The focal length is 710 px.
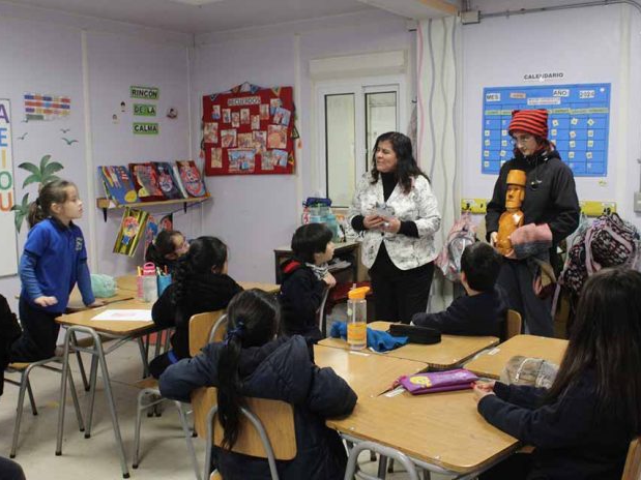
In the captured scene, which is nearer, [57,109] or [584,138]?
[584,138]

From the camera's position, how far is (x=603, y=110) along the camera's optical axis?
14.5 feet

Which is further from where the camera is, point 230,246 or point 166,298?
point 230,246

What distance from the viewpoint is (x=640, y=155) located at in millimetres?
4324

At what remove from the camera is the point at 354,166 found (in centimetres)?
576

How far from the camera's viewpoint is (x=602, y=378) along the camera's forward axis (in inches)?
68.1

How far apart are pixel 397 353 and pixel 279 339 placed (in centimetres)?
74

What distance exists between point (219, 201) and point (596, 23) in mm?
3526

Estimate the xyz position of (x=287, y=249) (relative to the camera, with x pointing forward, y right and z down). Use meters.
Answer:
(5.50, -0.26, 0.08)

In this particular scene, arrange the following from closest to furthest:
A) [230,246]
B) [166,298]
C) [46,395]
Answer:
[166,298], [46,395], [230,246]

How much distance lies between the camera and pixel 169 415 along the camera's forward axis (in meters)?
3.94

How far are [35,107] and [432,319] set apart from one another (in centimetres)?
359

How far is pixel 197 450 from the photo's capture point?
11.5 feet

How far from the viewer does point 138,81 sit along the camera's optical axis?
597cm

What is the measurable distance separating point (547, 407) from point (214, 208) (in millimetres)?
5044

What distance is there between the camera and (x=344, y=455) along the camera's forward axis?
223 centimetres

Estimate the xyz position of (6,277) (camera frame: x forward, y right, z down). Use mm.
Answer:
(4969, -2215, 267)

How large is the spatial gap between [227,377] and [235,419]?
0.13 metres

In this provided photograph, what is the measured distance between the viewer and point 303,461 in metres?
2.05

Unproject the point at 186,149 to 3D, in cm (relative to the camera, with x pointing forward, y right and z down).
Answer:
(653, -123, -84)

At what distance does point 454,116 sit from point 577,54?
875 millimetres

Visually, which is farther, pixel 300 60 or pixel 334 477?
pixel 300 60

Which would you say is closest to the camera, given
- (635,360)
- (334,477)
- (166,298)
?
(635,360)
